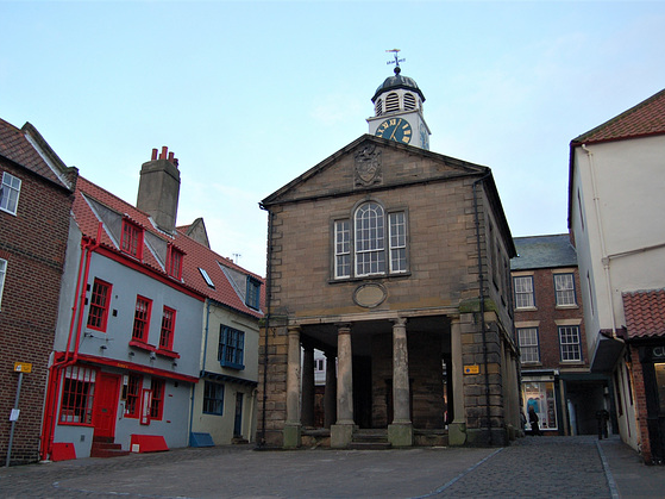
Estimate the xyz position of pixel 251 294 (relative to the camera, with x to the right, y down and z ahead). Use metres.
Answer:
(-4.20, 2.34, 32.55)

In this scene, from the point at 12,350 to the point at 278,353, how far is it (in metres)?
8.58

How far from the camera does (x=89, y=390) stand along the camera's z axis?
1978 centimetres

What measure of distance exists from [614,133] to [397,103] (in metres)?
18.5

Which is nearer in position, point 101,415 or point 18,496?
point 18,496

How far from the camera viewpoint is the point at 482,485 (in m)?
10.9

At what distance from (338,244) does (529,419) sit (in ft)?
60.0

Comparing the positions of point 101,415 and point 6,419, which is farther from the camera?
point 101,415

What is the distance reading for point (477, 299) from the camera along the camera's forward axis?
20024mm

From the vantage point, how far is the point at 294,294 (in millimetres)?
22456

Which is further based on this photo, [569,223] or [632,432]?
[569,223]

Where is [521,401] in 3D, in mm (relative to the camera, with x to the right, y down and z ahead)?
(10321, 8313, 34671)

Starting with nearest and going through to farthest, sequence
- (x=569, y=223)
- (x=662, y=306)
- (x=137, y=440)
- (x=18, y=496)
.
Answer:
(x=18, y=496) < (x=662, y=306) < (x=137, y=440) < (x=569, y=223)

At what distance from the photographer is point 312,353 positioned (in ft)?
82.3

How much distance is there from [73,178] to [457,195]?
491 inches

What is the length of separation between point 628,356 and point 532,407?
61.3 feet

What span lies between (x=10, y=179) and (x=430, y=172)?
1324 cm

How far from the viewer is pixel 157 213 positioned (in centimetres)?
2806

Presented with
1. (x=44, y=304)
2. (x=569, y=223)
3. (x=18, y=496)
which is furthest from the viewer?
(x=569, y=223)

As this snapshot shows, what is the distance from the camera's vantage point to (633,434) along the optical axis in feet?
58.9

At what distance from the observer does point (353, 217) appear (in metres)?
22.5

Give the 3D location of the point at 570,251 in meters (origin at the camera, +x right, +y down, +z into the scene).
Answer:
(14.27, 0.14, 38.19)

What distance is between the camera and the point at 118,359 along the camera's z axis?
2077cm
